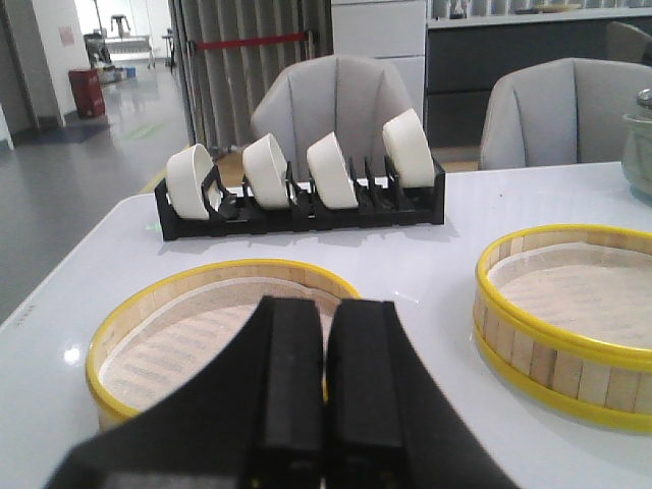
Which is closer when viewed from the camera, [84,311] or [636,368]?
[636,368]

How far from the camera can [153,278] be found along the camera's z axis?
0.62 meters

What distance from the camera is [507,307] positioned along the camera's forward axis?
0.40 metres

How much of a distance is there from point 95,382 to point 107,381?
4.3 cm

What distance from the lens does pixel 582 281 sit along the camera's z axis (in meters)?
0.50

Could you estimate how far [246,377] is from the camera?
8.3 centimetres

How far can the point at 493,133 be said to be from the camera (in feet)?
3.34

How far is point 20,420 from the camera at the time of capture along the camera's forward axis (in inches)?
16.20

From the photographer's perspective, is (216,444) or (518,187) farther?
(518,187)

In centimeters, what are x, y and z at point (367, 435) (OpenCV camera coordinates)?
(0.6, 3.1, 7.3)

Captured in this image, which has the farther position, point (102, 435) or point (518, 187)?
point (518, 187)

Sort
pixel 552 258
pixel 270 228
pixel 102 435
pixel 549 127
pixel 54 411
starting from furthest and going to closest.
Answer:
1. pixel 549 127
2. pixel 270 228
3. pixel 552 258
4. pixel 54 411
5. pixel 102 435

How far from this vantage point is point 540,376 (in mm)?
388

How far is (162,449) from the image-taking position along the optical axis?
65 mm

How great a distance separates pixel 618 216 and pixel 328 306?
0.48 metres

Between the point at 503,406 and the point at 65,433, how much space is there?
0.34 m

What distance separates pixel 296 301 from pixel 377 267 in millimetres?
504

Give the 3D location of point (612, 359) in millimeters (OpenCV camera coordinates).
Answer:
(197, 94, 347)

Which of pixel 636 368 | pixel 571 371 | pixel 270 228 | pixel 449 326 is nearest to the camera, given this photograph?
pixel 636 368

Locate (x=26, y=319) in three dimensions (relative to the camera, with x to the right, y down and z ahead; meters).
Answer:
(-0.328, 0.107, 0.552)

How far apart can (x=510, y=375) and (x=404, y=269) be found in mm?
213

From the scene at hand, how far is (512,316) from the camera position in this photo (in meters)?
0.40

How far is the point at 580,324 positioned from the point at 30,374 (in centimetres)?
49.7
